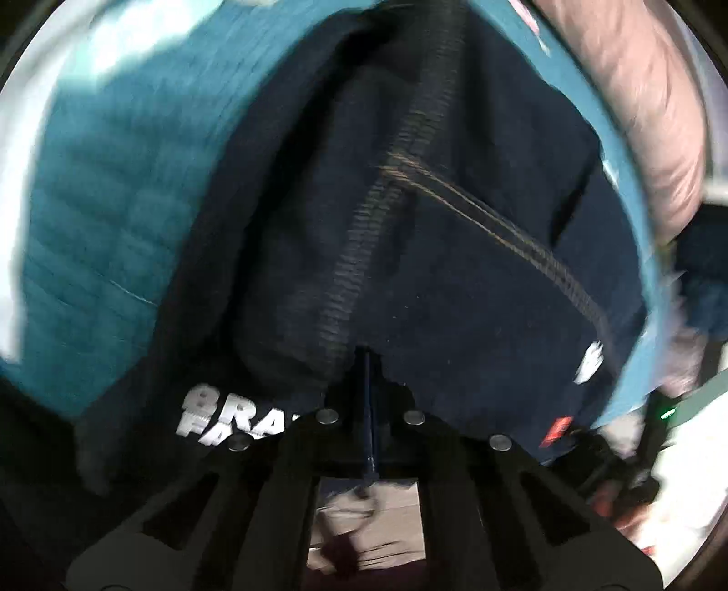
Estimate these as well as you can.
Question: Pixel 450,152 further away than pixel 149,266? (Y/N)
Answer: Y.

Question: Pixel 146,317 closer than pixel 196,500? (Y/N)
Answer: N.

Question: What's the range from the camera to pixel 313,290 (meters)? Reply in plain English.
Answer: It's about 0.097 m away.

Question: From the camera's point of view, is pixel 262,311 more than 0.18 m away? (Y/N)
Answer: N.

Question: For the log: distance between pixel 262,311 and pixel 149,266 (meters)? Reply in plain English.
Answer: approx 0.048 m

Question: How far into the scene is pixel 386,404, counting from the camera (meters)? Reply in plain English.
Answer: It's roughly 0.086 m from the lens.

